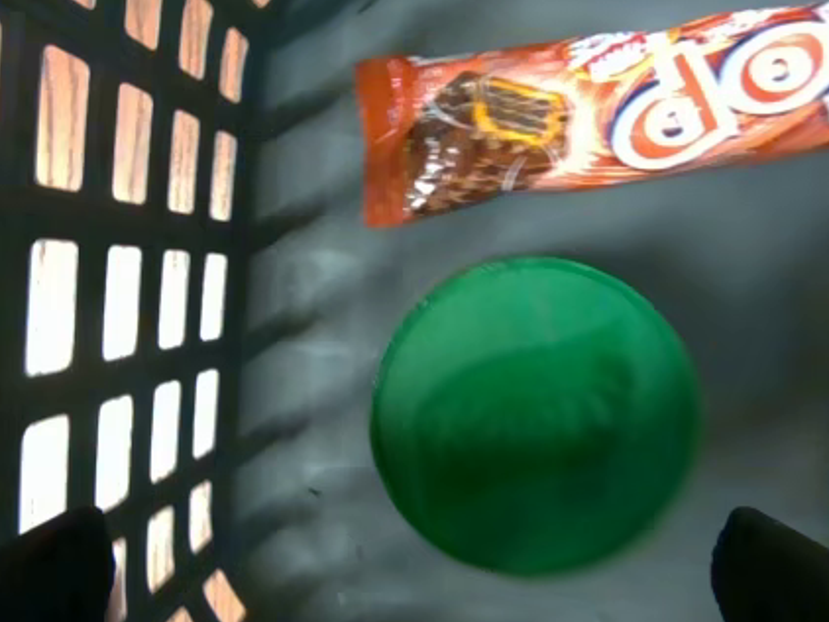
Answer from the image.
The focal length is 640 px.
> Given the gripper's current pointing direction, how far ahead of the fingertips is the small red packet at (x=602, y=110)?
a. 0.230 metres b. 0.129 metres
b.
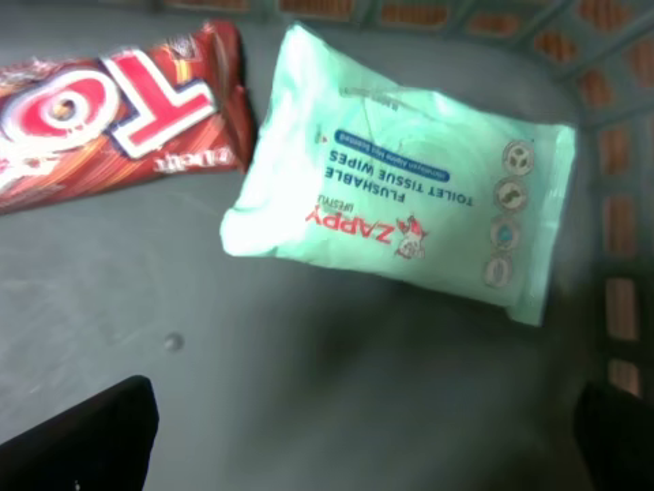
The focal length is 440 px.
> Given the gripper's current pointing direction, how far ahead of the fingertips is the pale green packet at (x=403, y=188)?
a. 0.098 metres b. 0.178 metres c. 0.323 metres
a.
